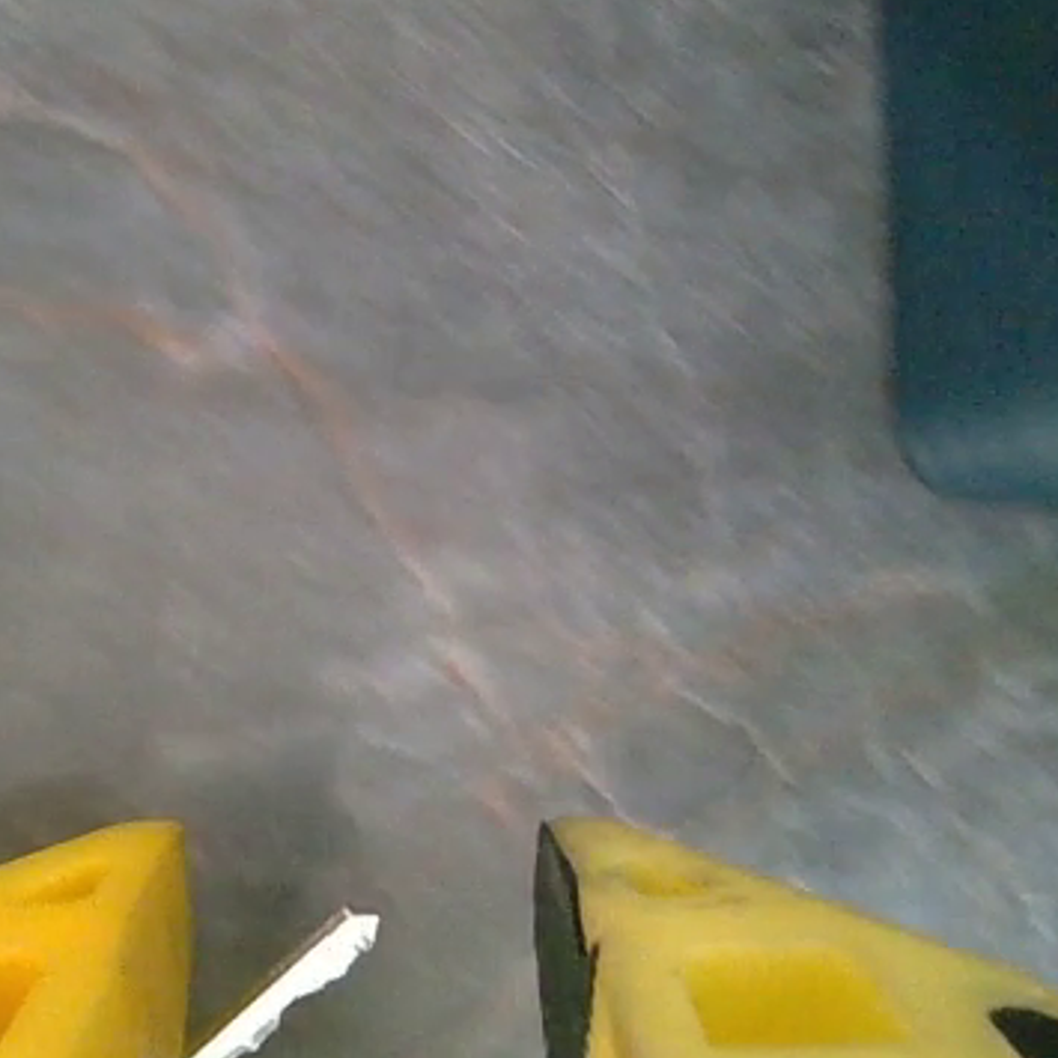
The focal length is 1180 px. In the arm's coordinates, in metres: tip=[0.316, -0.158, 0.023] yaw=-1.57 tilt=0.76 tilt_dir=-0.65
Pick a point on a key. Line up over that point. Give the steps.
Key: pixel (281, 1011)
Going straight down, the gripper lands at: (299, 852)
Error right in the picture ≈ -0.002 m
Error up in the picture ≈ -0.014 m
Picture right, in the arm's axes = (cos(yaw), sin(yaw)) = (cos(-1.57), sin(-1.57)) = (0.001, -1.000)
Picture up, in the arm's axes = (-sin(yaw), cos(yaw)) = (1.000, 0.001)
Move = error right · picture right + error up · picture up = -0.002 · (0.001, -1.000) + (-0.014) · (1.000, 0.001) = (-0.014, 0.002) m
New position = tip + move = (0.316, -0.158) + (-0.014, 0.002) = (0.302, -0.156) m
Length of the move = √((-0.014)² + 0.002²) = 0.014 m
Lined up before moving (within 0.02 m)? 0.014 < 0.02, so yes
